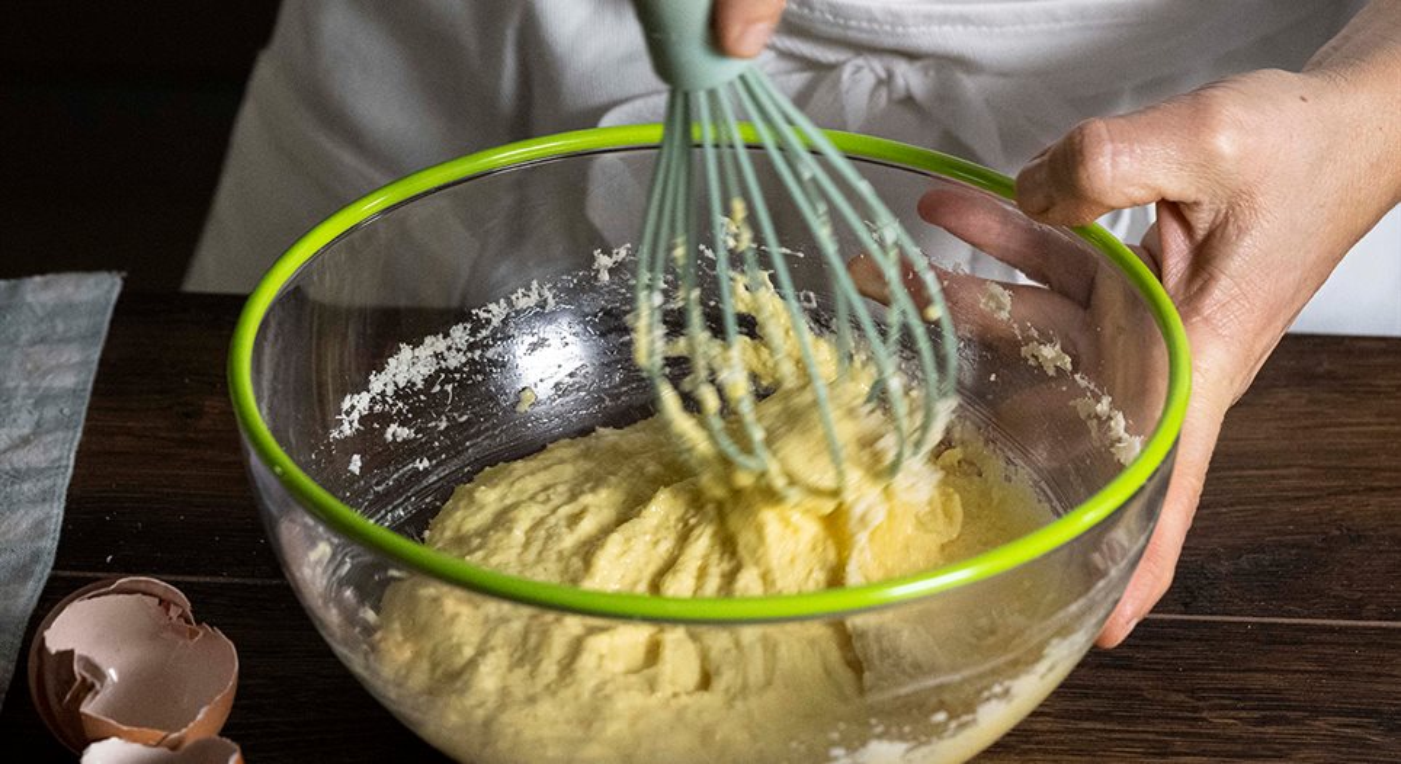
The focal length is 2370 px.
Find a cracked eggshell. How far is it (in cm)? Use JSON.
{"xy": [131, 667], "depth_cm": 60.1}
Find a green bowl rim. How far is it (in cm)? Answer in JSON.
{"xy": [679, 604], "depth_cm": 51.0}
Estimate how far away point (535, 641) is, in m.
0.561
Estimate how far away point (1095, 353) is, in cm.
64.4
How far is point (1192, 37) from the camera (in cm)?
77.2
